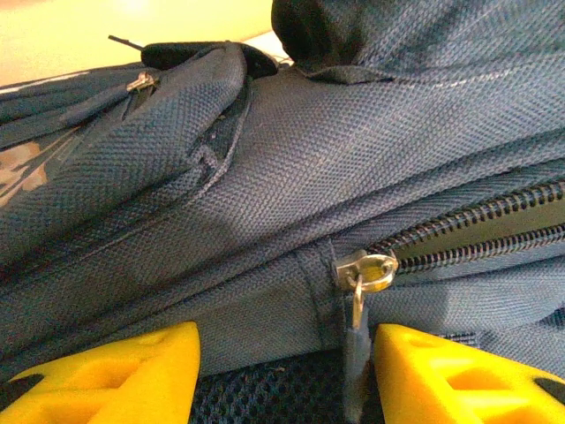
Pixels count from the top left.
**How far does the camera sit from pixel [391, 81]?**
Close to 2.7 inches.

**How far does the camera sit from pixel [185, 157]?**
Close to 2.7 inches.

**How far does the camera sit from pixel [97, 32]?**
Close to 16.3 inches.

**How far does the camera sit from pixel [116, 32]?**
Close to 17.0 inches.

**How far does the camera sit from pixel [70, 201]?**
Close to 2.7 inches.

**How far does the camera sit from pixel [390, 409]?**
Close to 3.2 inches.

